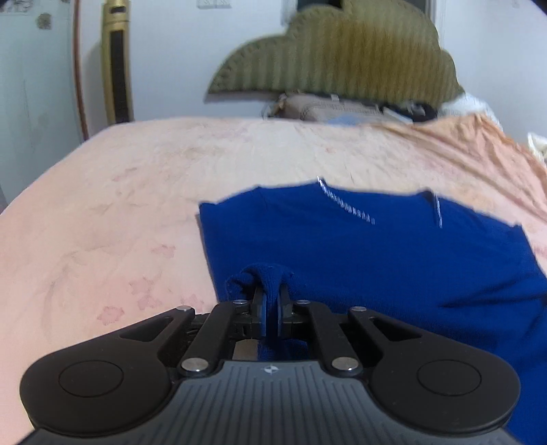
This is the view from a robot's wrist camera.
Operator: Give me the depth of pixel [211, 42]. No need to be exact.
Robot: roughly 103 cm
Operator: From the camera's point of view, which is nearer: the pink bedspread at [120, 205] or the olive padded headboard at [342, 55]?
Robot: the pink bedspread
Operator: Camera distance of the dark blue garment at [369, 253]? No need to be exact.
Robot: roughly 23 cm
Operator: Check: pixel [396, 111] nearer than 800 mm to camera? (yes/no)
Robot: no
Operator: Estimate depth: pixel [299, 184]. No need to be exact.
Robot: roughly 33 cm
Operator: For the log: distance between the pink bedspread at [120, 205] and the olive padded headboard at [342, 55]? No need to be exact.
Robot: roughly 141 cm
